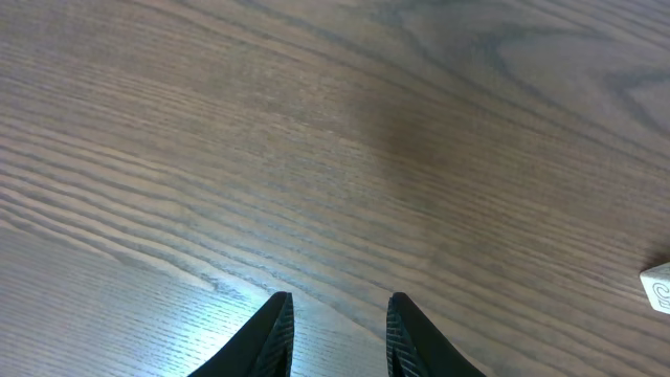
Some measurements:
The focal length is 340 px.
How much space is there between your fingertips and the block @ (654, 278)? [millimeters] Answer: I'd put it at 286 millimeters.
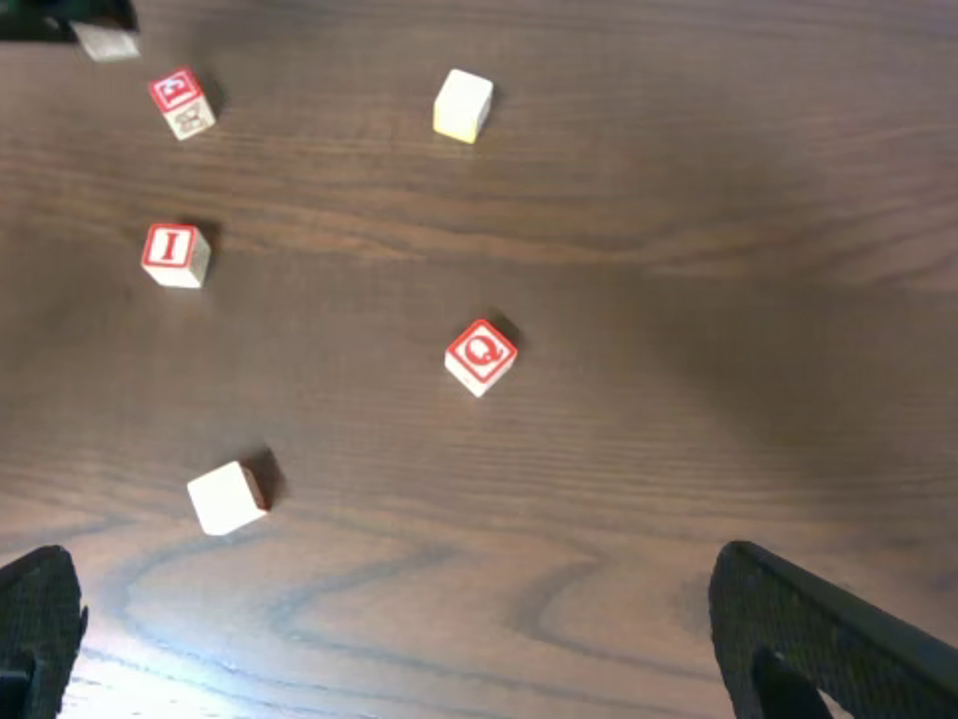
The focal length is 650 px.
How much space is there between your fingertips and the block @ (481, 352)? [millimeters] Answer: I'd put it at 286 millimeters.
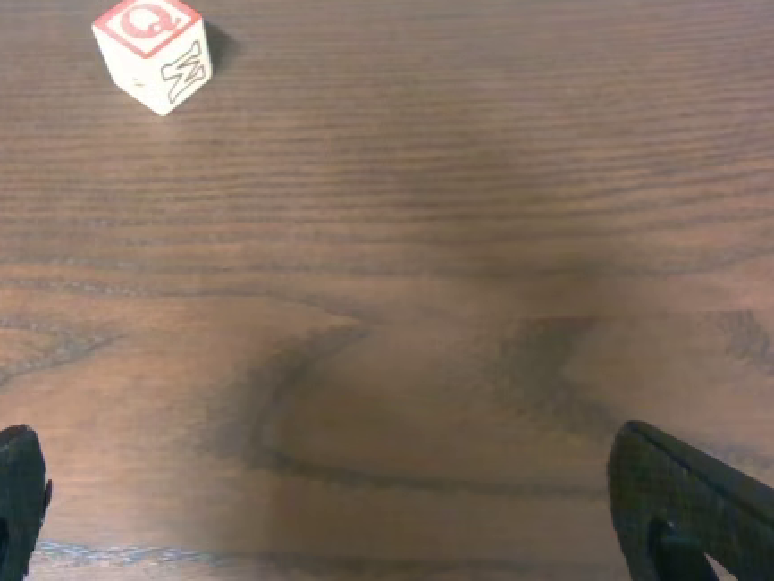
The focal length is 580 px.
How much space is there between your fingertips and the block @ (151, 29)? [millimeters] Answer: I'd put it at 177 millimeters.
